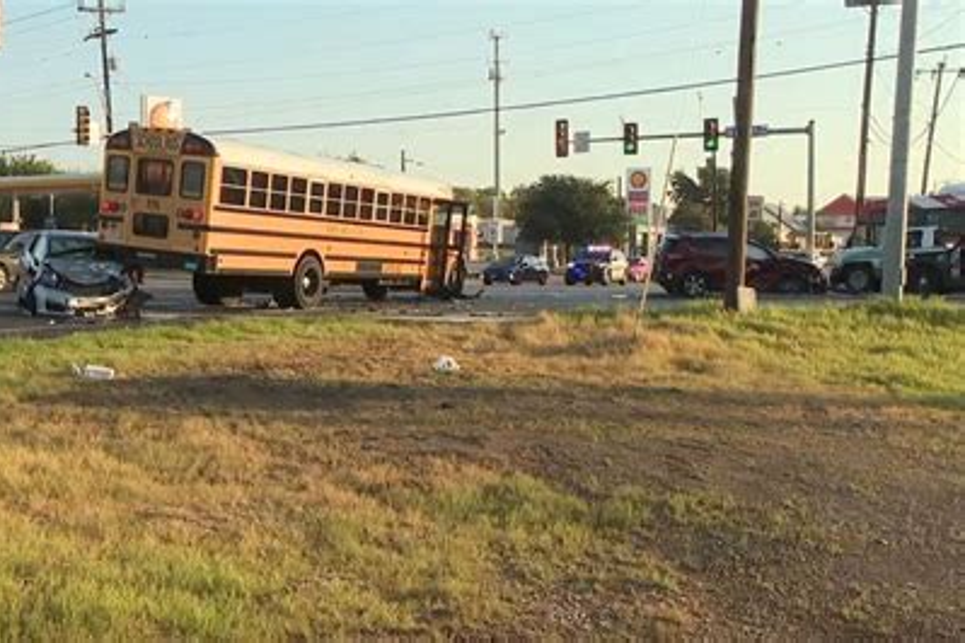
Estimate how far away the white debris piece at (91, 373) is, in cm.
1171.1
